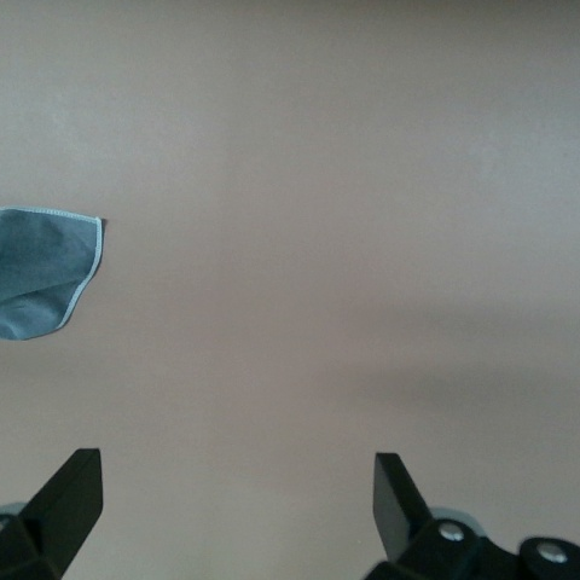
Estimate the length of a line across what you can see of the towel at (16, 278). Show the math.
Physical span ≈ 16.3 cm
Opposite edges: (16, 207), (16, 340)
Apparent span = 340 − 207 = 133 px
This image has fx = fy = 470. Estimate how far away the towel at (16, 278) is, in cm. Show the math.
Depth = focal length × physical span / apparent span = 470 × 16.3 / 133 = 57.6 cm
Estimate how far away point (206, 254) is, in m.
0.555
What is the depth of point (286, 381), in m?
0.581
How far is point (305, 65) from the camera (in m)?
0.515
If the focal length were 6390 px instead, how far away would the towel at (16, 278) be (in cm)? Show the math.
Depth = focal length × physical span / apparent span = 6390 × 16.3 / 133 = 783.1 cm
